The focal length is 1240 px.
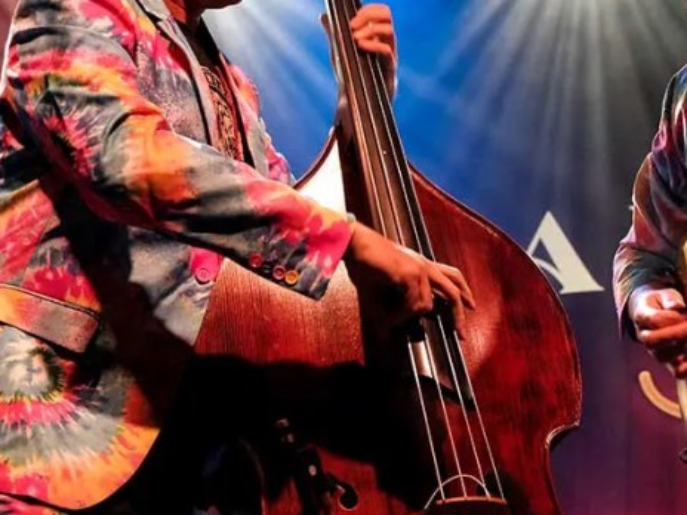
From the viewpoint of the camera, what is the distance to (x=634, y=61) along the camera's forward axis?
578 cm

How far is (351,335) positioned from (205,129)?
0.49 metres

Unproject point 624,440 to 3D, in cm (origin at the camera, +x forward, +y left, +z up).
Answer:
(524, -119, -78)

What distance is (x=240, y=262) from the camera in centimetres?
210

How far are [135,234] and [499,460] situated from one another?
2.49ft

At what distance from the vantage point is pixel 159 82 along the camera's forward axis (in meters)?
2.34

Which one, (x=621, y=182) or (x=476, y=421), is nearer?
(x=476, y=421)

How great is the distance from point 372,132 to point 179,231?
58cm

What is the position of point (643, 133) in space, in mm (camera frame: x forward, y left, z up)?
(5669, -1398, 575)

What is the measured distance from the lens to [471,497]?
198 cm

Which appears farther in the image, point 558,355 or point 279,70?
point 279,70

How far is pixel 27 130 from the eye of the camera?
227 cm

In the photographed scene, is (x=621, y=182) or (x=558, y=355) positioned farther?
(x=621, y=182)

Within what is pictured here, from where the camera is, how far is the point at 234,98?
268 cm

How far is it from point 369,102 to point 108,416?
845 millimetres

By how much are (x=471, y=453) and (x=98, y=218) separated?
2.54 feet

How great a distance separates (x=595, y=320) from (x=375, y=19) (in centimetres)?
304

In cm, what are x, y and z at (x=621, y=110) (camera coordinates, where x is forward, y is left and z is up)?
(572, -130, 69)

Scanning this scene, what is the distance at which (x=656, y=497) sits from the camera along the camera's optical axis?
5.16m

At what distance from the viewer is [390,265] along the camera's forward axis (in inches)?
83.4

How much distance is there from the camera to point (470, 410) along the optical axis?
2250 millimetres
